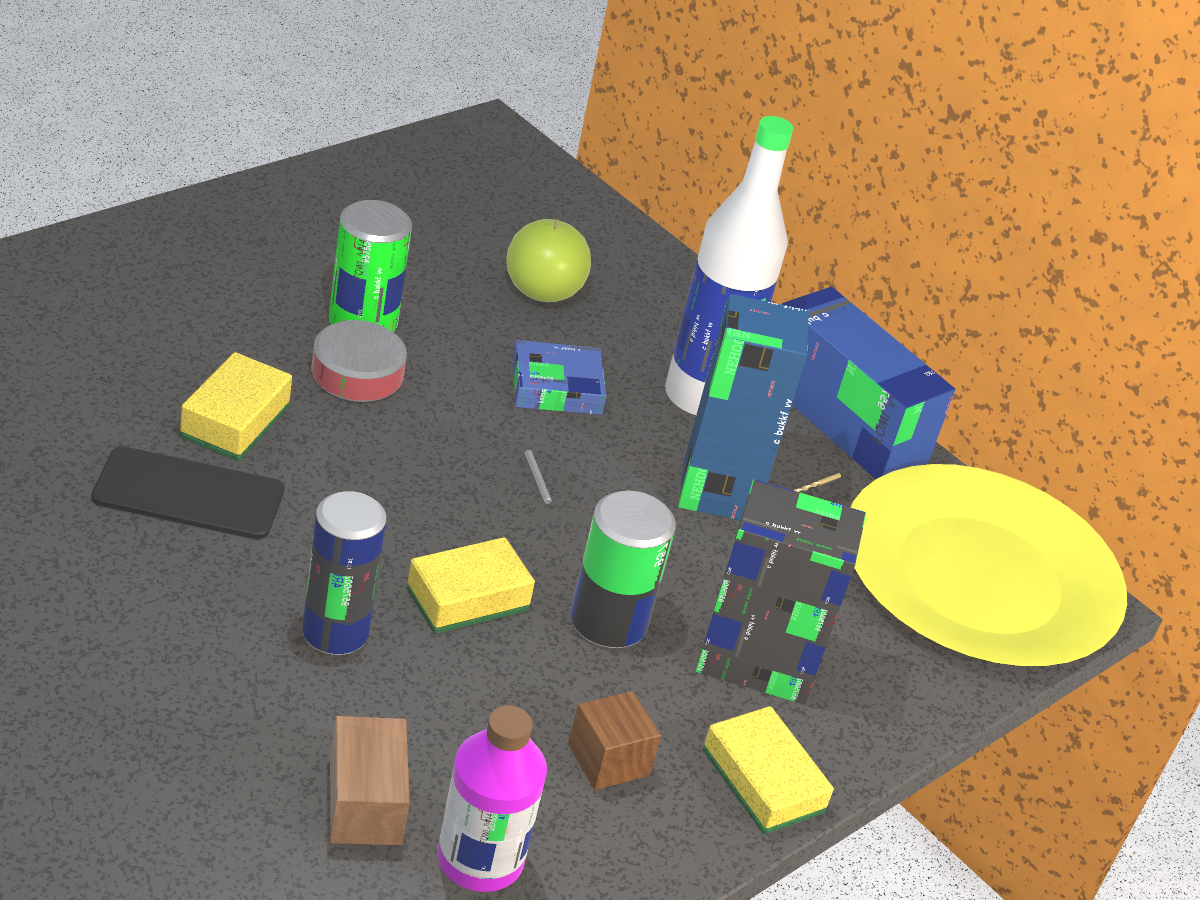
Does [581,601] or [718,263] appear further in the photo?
[718,263]

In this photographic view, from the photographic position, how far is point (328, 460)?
177.5 centimetres

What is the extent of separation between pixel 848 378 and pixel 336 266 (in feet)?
1.598

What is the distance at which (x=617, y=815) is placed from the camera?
60.13 inches

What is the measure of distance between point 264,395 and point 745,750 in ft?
1.755

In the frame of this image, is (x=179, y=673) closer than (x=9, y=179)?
Yes

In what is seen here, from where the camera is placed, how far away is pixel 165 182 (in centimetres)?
312.1

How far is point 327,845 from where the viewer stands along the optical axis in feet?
4.782

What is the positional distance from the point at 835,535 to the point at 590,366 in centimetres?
41.3

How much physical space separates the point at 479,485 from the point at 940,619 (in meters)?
0.419

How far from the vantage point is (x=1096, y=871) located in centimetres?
220.3

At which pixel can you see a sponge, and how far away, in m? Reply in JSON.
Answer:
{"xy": [235, 406], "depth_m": 1.750}

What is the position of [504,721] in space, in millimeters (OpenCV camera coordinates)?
(-65, 186, 1382)

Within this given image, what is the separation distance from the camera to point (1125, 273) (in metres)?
1.917

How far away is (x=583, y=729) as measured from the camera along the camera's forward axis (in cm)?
154.1

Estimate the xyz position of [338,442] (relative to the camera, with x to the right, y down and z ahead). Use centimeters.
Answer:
(-23.2, -0.7, 179.5)

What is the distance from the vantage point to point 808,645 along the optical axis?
1610 mm
